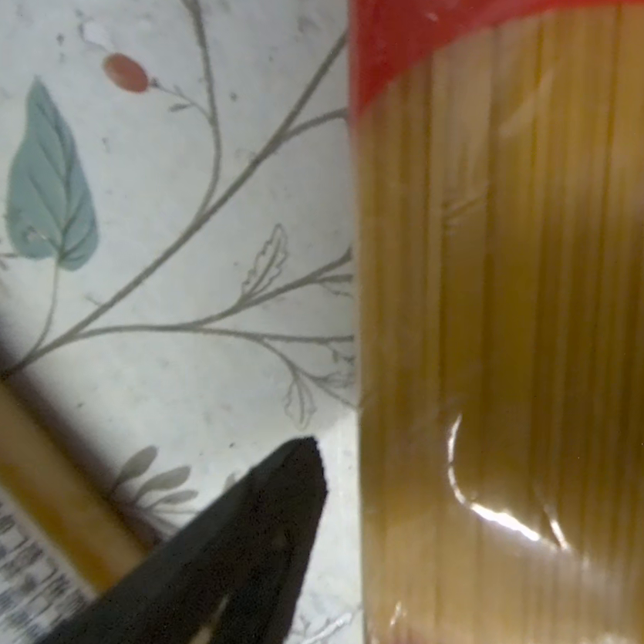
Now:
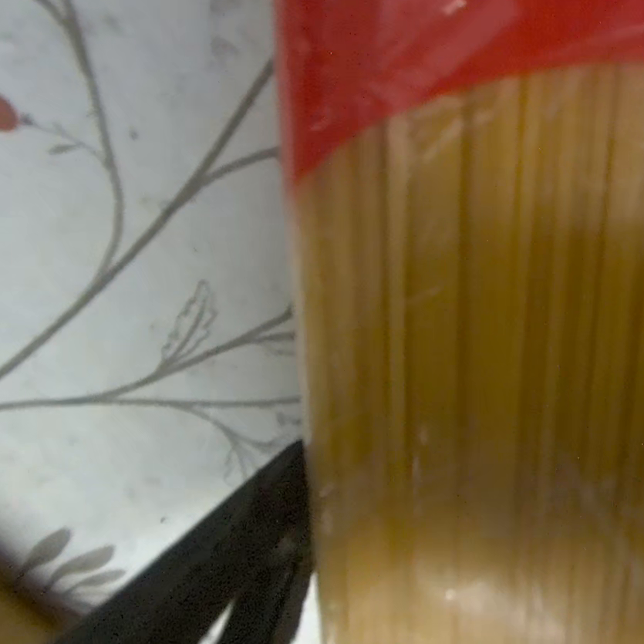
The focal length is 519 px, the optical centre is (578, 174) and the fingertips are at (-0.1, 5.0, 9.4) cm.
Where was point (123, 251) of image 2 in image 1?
[217, 196]
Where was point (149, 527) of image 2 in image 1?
[220, 452]
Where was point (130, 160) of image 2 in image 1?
[229, 118]
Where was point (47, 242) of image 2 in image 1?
[160, 186]
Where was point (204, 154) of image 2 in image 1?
[287, 113]
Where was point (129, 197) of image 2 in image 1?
[226, 149]
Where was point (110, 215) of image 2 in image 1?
[210, 164]
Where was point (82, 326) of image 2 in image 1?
[181, 261]
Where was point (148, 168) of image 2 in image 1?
[242, 125]
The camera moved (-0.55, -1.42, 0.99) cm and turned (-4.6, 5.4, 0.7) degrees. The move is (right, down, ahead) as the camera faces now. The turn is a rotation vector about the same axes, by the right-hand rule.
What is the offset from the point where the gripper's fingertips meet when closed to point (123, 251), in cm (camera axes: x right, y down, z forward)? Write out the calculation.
In image 1: (217, 196)
Lens distortion: small
Without the rotation = (217, 196) rotated by (4.6, -5.4, -0.7) degrees = (139, 159)
Disparity in y = 159 - 251 = -92 px
Pixels from centre = 159 - 174 = -15 px
Depth = (focal length * move down - pixels from centre * move ahead) / disparity = (519 * (-1.42) - (-15) * 0.99) / (-92) = (-736.98 - (-14.85)) / (-92) = -722.13 / (-92) = 7.8 cm
Right of the camera = (x - centre x) * depth / focal length = (123 - 578) * 7.8 / 519 = -6.8 cm
Down from the camera = (y - centre y) * depth / focal length = (251 - 174) * 7.8 / 519 = 1.2 cm
From the fingertips = (right, down, depth) - fingertips = (-6.8, 1.2, 7.8) - (-0.1, 5.0, 9.4) = (-6.7, -3.8, -1.6) cm
Is that point where the fingertips would close? no
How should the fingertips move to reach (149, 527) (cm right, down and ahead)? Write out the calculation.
In image 1: (220, 452)
Lens distortion: small
Without the rotation = (220, 452) rotated by (4.6, -5.4, -0.7) degrees = (163, 423)
Disparity in y = 423 - 527 = -104 px
Pixels from centre = 423 - 174 = 249 px
Depth = (focal length * move down - pixels from centre * move ahead) / disparity = (519 * (-1.42) - 249 * 0.99) / (-104) = (-736.98 - 246.51) / (-104) = -983.49 / (-104) = 9.5 cm
Right of the camera: about -7.8 cm
Down from the camera: about 6.1 cm
From the fingertips = (right, down, depth) - fingertips = (-7.8, 6.1, 9.5) - (-0.1, 5.0, 9.4) = (-7.7, 1.1, 0.1) cm
Is that point where the fingertips would close? no
